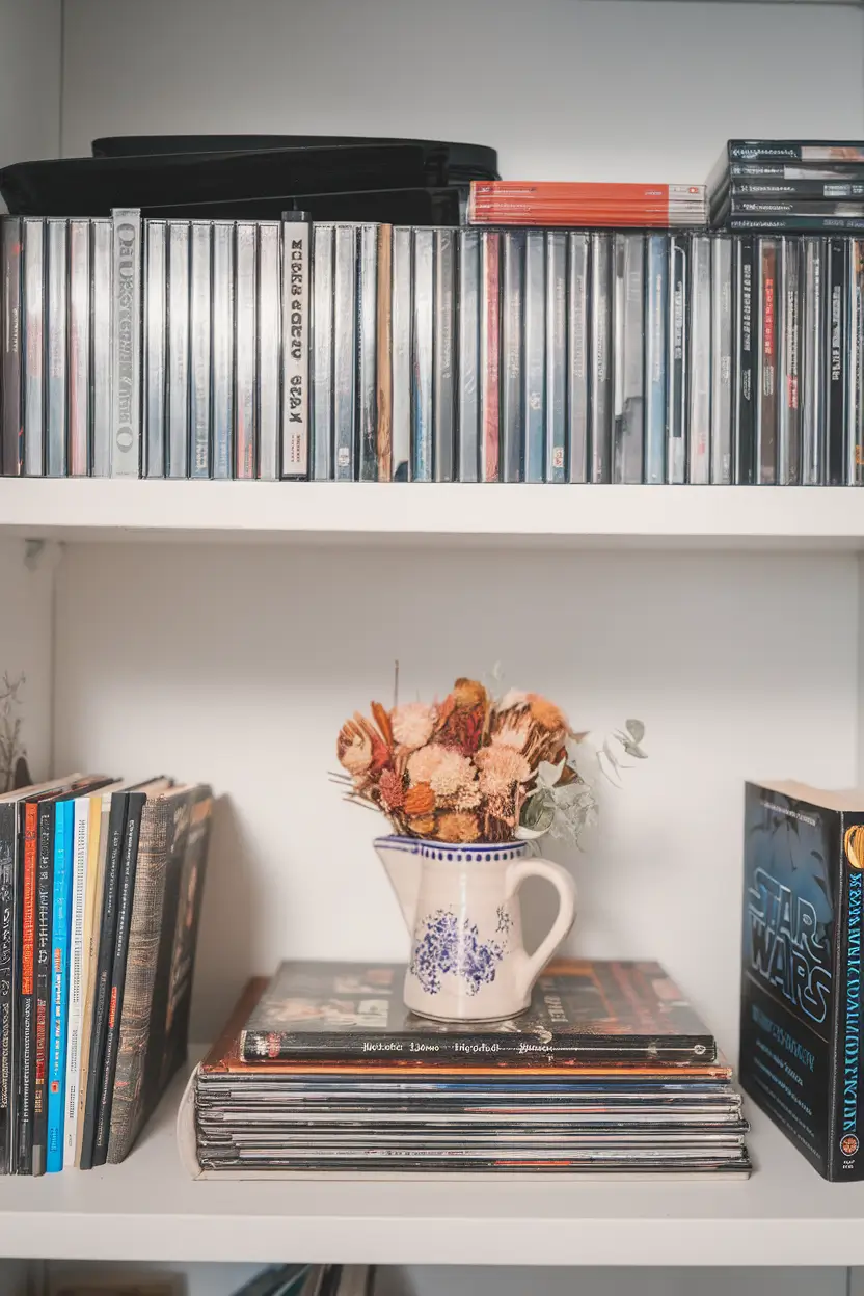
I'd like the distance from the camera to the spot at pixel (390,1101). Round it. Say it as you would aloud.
Thirty inches
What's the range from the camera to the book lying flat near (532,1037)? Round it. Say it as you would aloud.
Thirty inches
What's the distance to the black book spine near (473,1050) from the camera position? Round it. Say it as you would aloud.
Thirty inches
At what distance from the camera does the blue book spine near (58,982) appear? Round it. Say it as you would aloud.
Thirty inches
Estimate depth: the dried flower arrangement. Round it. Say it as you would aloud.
Thirty-one inches
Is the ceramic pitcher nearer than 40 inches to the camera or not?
Yes
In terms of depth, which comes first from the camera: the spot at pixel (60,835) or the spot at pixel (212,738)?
The spot at pixel (60,835)
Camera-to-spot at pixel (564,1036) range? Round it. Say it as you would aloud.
Thirty inches
